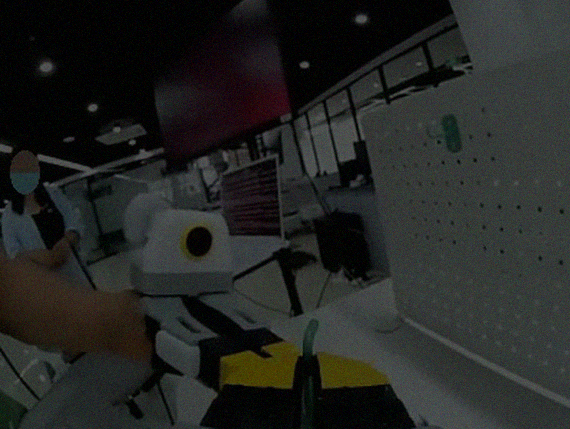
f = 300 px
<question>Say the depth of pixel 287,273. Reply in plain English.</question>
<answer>It's roughly 96.4 centimeters from the lens.</answer>
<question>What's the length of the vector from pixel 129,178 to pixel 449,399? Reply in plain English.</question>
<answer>It's about 591.4 centimeters.</answer>
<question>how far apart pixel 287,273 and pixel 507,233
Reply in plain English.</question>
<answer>I get 76.1 centimeters.</answer>
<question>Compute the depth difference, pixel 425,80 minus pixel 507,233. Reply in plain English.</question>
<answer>Just about 319.6 centimeters.</answer>
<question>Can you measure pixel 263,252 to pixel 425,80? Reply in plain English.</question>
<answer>Around 378.2 centimeters, point to point.</answer>
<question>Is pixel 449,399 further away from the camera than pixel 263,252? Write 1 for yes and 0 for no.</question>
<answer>0</answer>
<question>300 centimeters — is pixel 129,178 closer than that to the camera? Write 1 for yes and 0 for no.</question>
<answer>0</answer>
